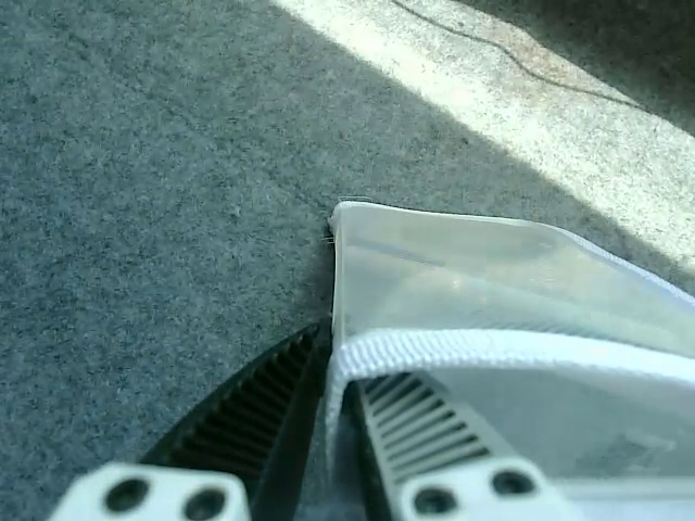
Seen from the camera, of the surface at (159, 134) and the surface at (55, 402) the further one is the surface at (159, 134).
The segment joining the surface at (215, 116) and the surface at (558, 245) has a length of 0.22 m.
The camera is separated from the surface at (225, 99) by 0.31 m.
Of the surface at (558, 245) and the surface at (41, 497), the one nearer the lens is the surface at (41, 497).
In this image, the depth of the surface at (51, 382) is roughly 0.25 m.
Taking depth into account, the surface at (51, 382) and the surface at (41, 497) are 0.06 m apart.
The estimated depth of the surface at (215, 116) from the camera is 0.30 m.
